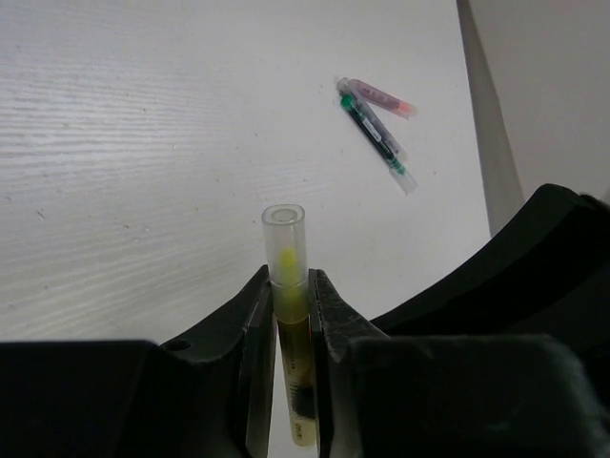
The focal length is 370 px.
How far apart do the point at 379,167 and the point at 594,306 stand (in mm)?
299

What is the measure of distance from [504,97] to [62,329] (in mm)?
704

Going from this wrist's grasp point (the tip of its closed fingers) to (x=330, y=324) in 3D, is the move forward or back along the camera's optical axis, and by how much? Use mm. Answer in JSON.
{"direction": "back", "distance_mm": 62}

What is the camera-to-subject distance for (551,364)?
0.033 m

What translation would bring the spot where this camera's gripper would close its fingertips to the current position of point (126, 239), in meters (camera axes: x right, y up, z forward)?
(-0.092, 0.013, 0.050)

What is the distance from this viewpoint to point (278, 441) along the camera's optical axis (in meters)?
0.268

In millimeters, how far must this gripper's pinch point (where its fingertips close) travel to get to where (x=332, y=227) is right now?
179

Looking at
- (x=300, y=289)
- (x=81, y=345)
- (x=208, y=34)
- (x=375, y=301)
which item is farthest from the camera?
(x=375, y=301)

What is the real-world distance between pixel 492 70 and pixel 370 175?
428 millimetres

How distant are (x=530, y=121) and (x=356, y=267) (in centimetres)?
48.2

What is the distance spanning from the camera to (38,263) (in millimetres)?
170

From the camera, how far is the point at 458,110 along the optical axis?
562mm

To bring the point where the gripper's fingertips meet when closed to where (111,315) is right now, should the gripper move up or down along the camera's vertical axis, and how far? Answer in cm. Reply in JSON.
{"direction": "down", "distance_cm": 2.6}

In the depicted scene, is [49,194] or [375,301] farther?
[375,301]

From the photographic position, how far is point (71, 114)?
184 millimetres

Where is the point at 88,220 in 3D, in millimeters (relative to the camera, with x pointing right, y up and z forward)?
(-111, 7, 187)

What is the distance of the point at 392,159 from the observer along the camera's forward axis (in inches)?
15.57

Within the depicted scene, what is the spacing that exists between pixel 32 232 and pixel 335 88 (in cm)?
26.4

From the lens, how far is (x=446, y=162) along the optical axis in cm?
51.3

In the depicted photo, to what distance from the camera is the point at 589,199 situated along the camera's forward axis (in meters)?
0.126

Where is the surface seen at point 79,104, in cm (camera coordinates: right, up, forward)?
(-11.5, 6.6, 18.7)

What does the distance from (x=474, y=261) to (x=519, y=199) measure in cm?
61.3

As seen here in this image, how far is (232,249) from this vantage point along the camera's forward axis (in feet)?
0.815

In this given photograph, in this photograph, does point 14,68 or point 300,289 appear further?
point 14,68

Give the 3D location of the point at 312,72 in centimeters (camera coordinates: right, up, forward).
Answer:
(0.4, 13.8, 31.9)

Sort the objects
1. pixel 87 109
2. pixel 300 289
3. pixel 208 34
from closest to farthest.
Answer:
pixel 300 289, pixel 87 109, pixel 208 34

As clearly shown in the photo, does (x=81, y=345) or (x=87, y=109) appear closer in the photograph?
(x=81, y=345)
